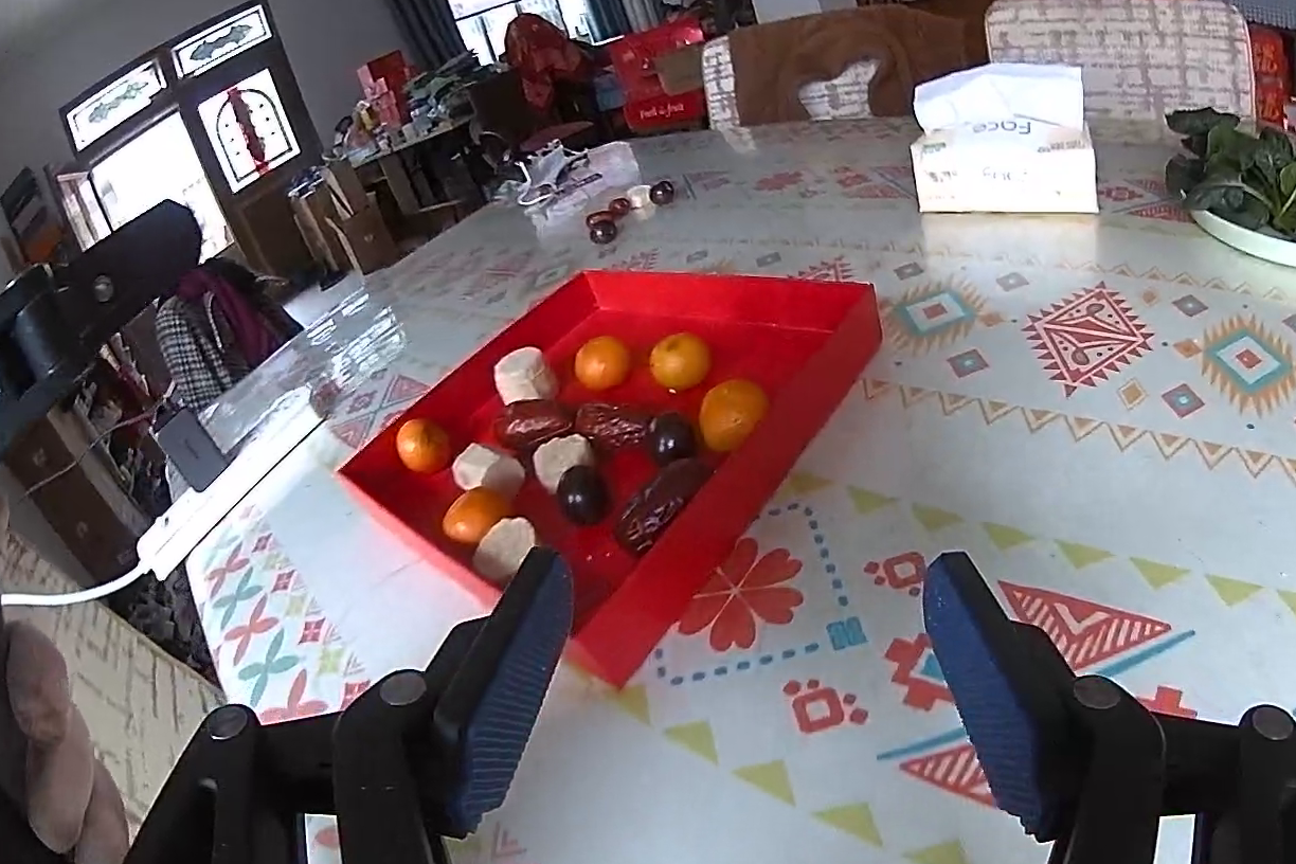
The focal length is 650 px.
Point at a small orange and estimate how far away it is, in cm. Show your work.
Pixel: (734, 406)
Opposite edges: (705, 443), (752, 382)
Size in pixels = √((752 - 705)² + (443 - 382)²) = 77 px
Actual size ≈ 3.6 cm
Depth = focal length · actual size / size in pixels = 650 · 3.6 / 77 = 30.4 cm
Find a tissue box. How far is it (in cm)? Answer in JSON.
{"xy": [1005, 143], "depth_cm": 42.2}
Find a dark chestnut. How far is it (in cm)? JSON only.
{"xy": [581, 491], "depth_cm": 28.5}
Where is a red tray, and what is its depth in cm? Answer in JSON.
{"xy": [805, 377], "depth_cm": 29.0}
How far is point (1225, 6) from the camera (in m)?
0.606
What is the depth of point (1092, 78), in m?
0.761
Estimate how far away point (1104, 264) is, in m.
0.366
